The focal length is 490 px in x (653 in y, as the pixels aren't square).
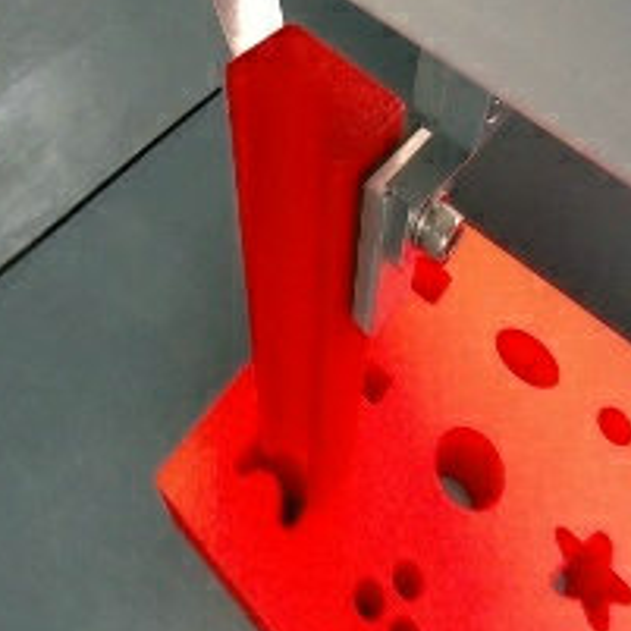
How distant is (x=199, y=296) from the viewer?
369 millimetres

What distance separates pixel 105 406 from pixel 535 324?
0.281m

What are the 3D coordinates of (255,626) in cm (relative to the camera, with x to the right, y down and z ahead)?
(-3.3, 12.8, 26.1)

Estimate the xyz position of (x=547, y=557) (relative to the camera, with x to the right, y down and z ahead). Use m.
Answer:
(0.115, 0.090, 0.241)

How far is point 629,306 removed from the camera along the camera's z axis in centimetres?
34.6

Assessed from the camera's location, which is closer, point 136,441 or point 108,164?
point 136,441

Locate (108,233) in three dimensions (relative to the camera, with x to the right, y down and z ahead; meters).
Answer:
(-0.169, -0.050, 0.394)

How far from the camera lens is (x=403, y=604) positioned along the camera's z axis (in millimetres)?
229

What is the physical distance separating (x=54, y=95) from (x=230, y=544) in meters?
0.319

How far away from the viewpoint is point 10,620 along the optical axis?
263mm

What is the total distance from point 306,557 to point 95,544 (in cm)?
13.6

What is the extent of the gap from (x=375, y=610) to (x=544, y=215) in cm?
26.1

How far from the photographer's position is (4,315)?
1.163 feet

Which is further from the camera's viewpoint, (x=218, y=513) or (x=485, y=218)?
(x=485, y=218)

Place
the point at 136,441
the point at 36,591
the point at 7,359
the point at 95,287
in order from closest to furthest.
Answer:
the point at 36,591, the point at 136,441, the point at 7,359, the point at 95,287

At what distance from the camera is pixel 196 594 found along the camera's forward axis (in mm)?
274

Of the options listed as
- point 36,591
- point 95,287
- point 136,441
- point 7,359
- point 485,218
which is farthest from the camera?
point 485,218

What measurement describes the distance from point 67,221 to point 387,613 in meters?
0.338

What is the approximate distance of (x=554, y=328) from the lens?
0.304 meters

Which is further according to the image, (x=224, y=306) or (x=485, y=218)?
(x=485, y=218)

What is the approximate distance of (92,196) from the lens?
413 mm

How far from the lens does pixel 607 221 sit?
0.338 m

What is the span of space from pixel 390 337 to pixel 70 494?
212 mm
